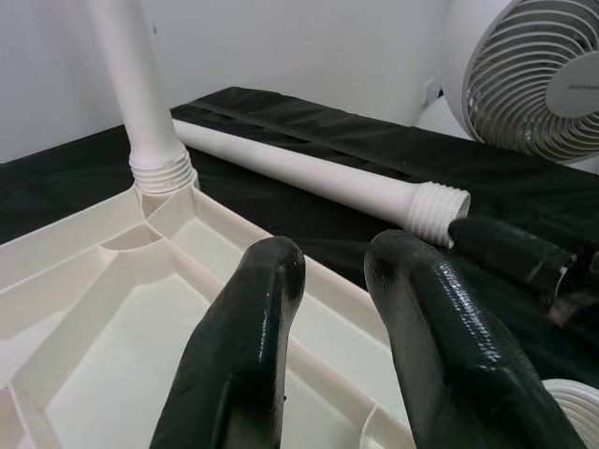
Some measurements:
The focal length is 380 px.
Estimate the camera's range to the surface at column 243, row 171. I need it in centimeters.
41.5 cm

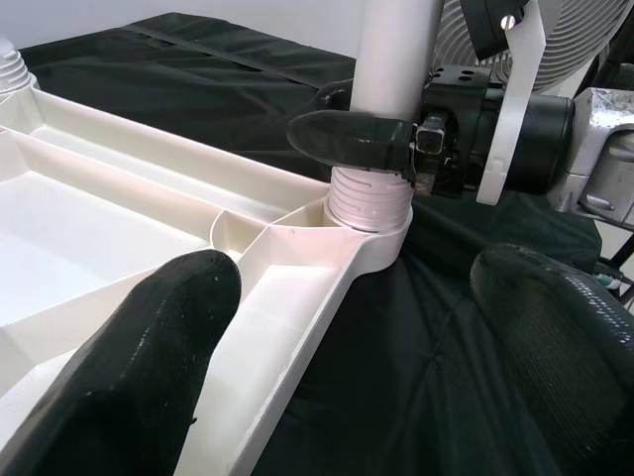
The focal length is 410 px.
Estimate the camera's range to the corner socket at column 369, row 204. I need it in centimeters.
22.1 cm

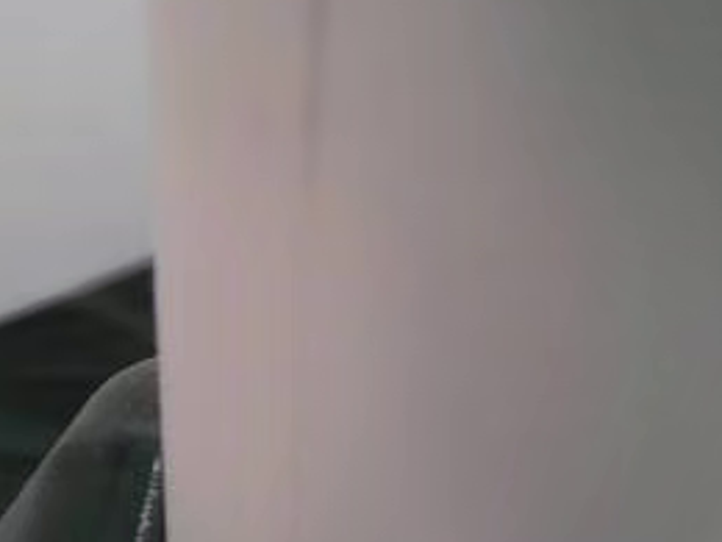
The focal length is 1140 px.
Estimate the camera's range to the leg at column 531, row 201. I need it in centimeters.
5.3 cm

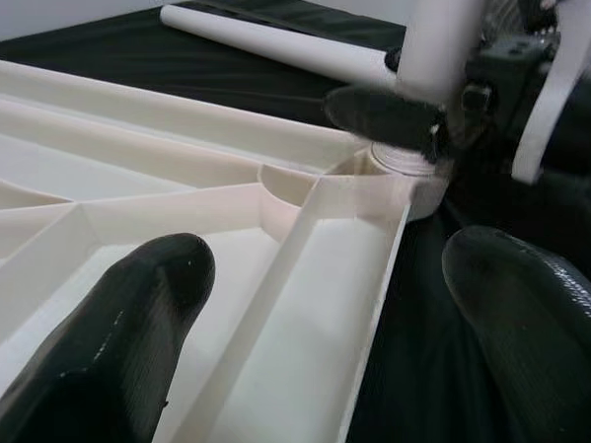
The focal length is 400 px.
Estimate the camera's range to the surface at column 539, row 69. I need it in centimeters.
14.5 cm

